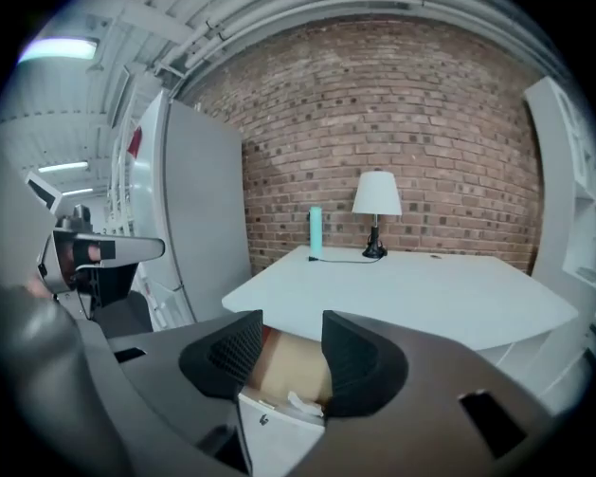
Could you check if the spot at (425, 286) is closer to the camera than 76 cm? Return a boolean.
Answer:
true
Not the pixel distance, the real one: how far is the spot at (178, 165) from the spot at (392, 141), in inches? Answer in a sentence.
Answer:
Taking depth into account, the spot at (178, 165) and the spot at (392, 141) are 38.8 in apart.
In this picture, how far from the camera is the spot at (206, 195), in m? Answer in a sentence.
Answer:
The range from the camera to the spot at (206, 195) is 0.604 m.
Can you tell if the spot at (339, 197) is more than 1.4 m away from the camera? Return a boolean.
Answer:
false
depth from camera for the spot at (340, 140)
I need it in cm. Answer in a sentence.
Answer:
The spot at (340, 140) lies at roughly 65.3 cm from the camera.
